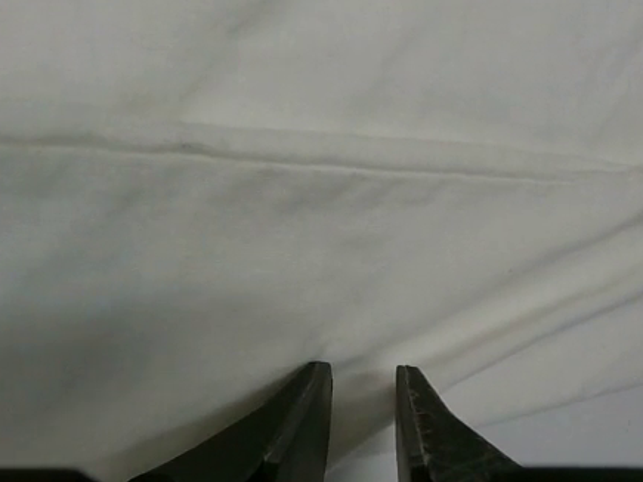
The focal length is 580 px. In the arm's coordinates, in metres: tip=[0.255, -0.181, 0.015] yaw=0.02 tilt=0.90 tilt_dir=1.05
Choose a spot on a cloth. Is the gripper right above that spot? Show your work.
Cloth: pixel (498, 173)
Spot straight below the gripper: (350, 374)
Gap right in the image ≈ 0.048 m
Gap up in the image ≈ 0.053 m
Image right, in the arm's axes = (cos(yaw), sin(yaw)) = (cos(0.02), sin(0.02)) = (1.000, 0.020)
Image up, in the arm's axes = (-sin(yaw), cos(yaw)) = (-0.020, 1.000)
Move = gap right × image right + gap up × image up = 0.048 × (1.000, 0.020) + 0.053 × (-0.020, 1.000) = (0.047, 0.054) m
Target = tip + move = (0.255, -0.181) + (0.047, 0.054) = (0.302, -0.127) m
Length of the move = √(0.047² + 0.054²) = 0.072 m
Lined up (within 0.02 m)? 0.072 ≥ 0.02, so no
